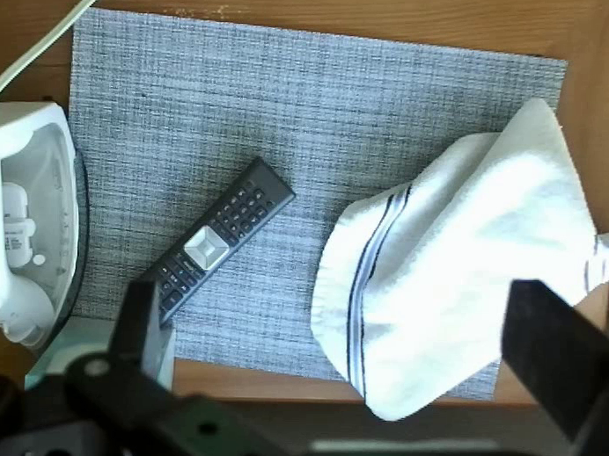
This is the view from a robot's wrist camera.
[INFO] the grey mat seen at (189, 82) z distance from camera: 59.9 cm
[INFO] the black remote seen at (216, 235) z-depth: 60.4 cm
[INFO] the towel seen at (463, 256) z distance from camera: 63.4 cm
